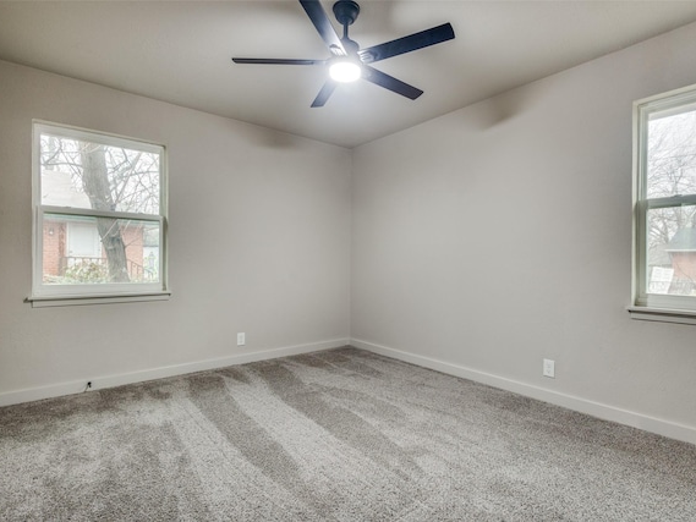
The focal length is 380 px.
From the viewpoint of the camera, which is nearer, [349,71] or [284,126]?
[349,71]

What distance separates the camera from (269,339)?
4176 millimetres

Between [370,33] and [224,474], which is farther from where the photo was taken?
[370,33]

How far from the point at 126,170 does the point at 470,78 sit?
118 inches

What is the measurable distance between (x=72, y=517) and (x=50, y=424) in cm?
118

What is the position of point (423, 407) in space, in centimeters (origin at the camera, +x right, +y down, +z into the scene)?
(57, 109, 282)

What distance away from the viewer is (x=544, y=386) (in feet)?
9.67

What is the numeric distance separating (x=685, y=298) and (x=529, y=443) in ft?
4.45

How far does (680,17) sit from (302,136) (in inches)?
131

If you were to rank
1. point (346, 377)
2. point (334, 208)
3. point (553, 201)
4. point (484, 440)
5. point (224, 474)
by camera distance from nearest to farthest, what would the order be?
1. point (224, 474)
2. point (484, 440)
3. point (553, 201)
4. point (346, 377)
5. point (334, 208)

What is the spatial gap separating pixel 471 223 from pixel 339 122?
1.70m

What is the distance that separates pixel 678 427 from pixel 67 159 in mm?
4764

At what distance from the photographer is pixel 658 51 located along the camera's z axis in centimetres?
240

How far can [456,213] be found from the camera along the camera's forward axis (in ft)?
11.8

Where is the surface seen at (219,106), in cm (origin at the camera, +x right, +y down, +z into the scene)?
(-120, -144, 358)

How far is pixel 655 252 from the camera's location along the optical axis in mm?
2493

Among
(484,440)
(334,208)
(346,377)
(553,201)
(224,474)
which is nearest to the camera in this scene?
(224,474)

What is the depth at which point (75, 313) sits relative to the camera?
3.09 metres

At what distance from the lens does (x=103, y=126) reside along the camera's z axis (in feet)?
10.5

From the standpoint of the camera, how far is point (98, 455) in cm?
213

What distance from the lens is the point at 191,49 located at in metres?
2.62

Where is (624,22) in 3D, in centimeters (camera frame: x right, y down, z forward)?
(167, -144, 226)
